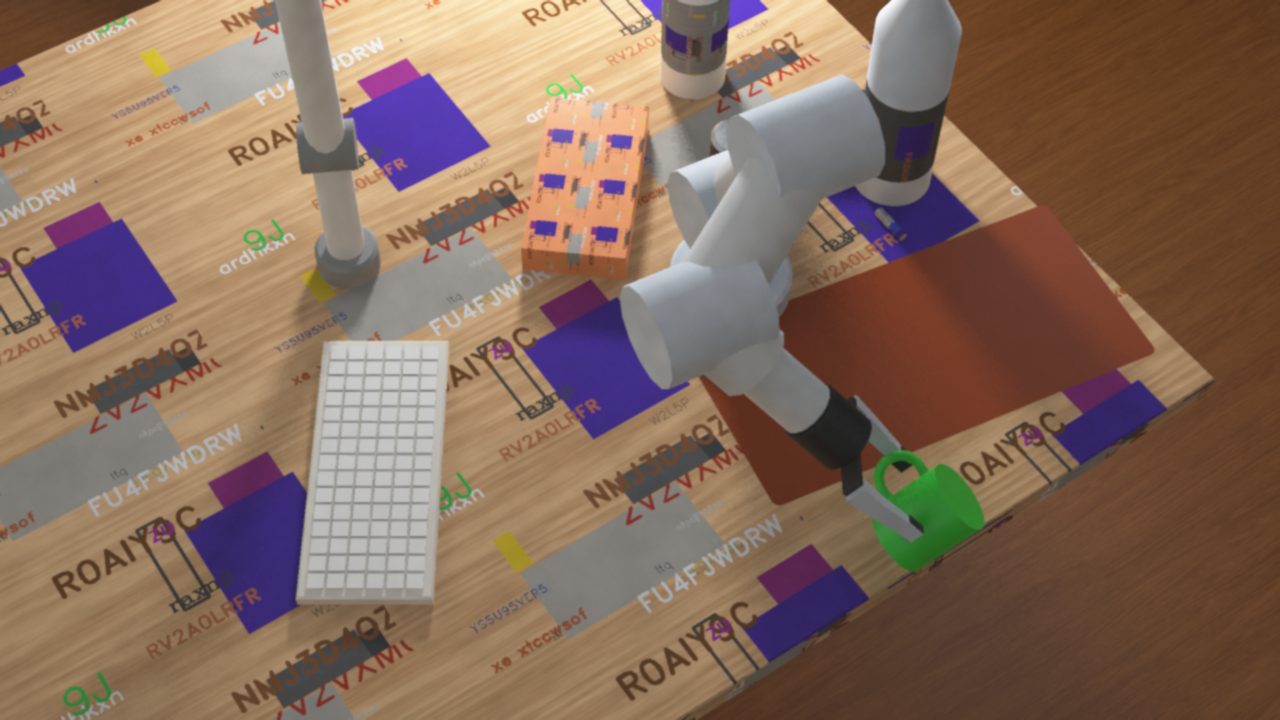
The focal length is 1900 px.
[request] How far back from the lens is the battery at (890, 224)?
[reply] roughly 209cm
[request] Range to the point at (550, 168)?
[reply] roughly 209cm
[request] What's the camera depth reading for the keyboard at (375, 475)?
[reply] roughly 189cm
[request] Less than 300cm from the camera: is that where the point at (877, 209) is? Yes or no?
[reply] yes
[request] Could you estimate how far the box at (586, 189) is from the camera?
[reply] roughly 207cm
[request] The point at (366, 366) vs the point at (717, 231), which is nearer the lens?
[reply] the point at (717, 231)
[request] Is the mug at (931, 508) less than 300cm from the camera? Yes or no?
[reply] yes
